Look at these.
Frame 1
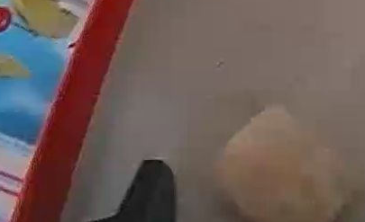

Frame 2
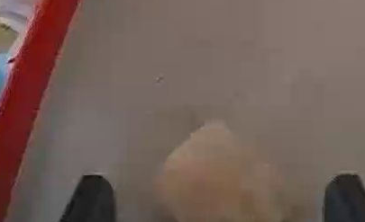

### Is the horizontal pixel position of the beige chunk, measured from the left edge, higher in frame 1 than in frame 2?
yes

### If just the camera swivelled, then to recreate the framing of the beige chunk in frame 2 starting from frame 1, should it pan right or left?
right

